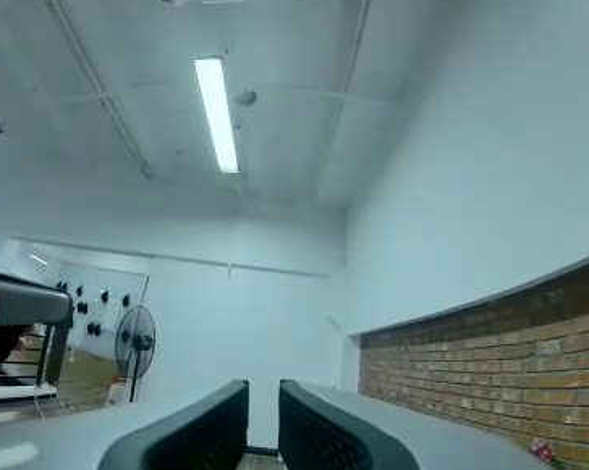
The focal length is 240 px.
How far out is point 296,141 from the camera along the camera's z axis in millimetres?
2689

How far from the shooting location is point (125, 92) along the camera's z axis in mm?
2176

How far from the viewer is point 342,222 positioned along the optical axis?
10.979 ft

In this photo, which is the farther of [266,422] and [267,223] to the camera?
[267,223]

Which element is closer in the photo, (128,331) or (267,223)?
(128,331)

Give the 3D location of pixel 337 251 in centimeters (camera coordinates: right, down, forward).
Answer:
(55.5, 20.3, 314.5)

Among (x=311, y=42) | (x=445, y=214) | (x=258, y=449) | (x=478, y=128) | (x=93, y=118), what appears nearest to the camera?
(x=478, y=128)

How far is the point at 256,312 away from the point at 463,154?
2437mm

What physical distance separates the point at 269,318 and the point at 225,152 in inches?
73.46

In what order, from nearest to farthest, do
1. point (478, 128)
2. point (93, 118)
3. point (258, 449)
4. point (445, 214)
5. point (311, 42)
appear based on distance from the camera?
point (478, 128)
point (445, 214)
point (311, 42)
point (258, 449)
point (93, 118)

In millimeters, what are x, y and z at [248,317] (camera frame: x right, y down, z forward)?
(-525, 950, 2671)

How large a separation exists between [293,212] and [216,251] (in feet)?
3.809

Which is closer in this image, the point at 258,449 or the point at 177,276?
the point at 258,449

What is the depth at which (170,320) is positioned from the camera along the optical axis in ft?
8.328

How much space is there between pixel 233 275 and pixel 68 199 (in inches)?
124.45

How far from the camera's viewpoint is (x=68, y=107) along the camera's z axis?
7.410ft

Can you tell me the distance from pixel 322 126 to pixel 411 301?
190.4cm

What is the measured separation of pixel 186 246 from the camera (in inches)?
116.51

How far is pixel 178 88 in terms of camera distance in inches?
86.75

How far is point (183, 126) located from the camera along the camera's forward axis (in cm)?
266.9

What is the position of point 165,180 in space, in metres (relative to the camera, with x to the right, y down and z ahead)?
(-1.921, -0.871, 3.386)

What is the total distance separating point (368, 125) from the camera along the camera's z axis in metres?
2.235

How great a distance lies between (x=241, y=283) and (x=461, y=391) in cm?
240.1
